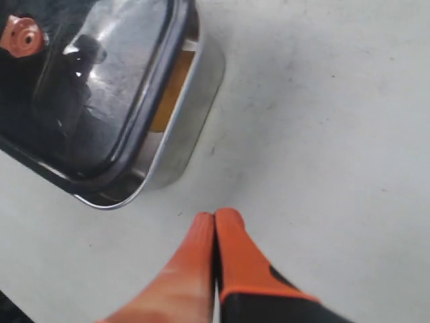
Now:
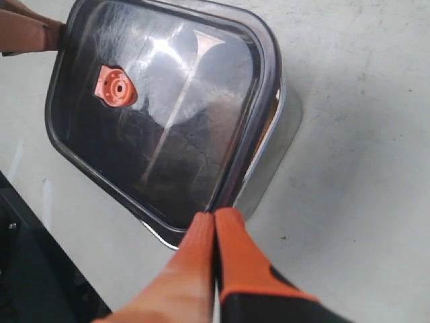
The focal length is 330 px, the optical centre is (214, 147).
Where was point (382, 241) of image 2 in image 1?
[318, 222]
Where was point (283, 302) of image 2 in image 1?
on the gripper
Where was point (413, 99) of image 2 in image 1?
[336, 84]
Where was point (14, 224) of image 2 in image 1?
out of view
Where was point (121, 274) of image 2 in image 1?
[53, 292]
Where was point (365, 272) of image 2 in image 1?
[305, 254]
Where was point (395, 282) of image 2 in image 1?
[333, 260]
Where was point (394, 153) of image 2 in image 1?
[323, 137]
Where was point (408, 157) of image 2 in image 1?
[335, 140]
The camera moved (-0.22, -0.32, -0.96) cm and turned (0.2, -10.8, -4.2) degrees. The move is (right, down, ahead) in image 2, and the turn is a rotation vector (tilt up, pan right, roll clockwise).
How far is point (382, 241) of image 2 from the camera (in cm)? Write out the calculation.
In image 1: (318, 222)
Lens distortion: small
With the camera's turn undone = (318, 222) rotated by (-0.2, 10.8, 4.2) degrees = (385, 240)
Disparity in x = 385 − 382 = 3 px, too small to triangulate
Depth ≈ 20.9 cm
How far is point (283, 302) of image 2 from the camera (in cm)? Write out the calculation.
In image 1: it moves with the camera, so can't triangulate
Depth ≈ 6.4 cm
